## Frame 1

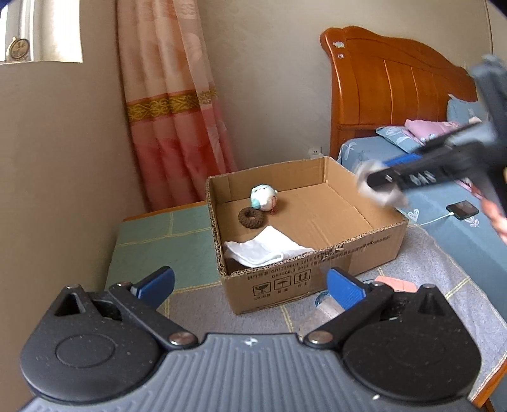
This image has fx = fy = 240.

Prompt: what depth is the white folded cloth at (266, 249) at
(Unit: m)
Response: 0.321 metres

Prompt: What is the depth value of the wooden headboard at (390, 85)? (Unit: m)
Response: 1.009 metres

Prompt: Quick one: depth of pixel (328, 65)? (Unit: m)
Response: 1.044 metres

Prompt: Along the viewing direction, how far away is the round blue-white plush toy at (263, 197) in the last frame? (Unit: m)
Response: 0.394 metres

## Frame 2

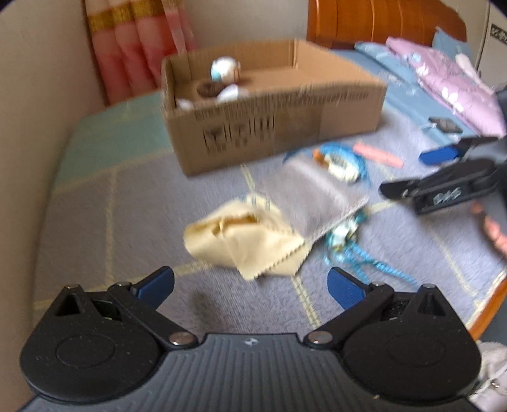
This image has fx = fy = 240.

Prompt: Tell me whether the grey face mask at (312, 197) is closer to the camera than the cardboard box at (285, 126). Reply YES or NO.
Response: YES

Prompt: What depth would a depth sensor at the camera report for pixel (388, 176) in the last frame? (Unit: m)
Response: 0.234 metres

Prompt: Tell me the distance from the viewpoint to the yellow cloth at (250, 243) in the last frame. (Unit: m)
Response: 0.165 metres

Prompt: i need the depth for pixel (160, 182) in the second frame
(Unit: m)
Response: 0.236 metres

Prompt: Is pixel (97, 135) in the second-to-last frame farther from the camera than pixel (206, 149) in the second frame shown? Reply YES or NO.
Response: YES

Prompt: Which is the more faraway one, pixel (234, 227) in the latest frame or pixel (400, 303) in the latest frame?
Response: pixel (234, 227) in the latest frame

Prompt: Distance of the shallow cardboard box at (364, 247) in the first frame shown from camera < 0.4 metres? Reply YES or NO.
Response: YES

